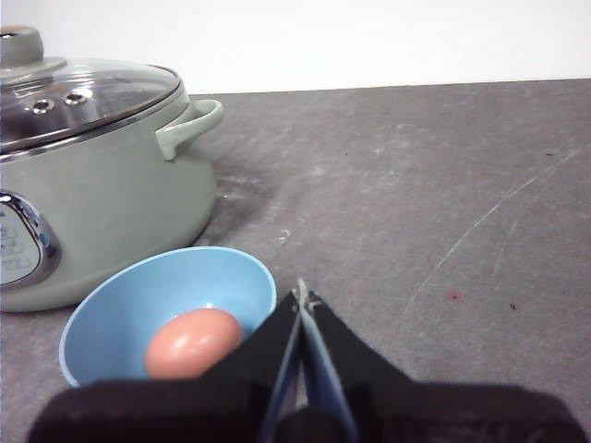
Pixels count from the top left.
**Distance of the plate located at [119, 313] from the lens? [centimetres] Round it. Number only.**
27

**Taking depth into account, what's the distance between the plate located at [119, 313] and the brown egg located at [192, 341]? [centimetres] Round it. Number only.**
6

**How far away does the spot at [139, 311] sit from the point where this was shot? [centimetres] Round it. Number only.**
28

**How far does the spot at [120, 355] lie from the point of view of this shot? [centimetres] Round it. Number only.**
26

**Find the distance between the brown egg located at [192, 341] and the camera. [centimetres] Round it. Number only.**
24

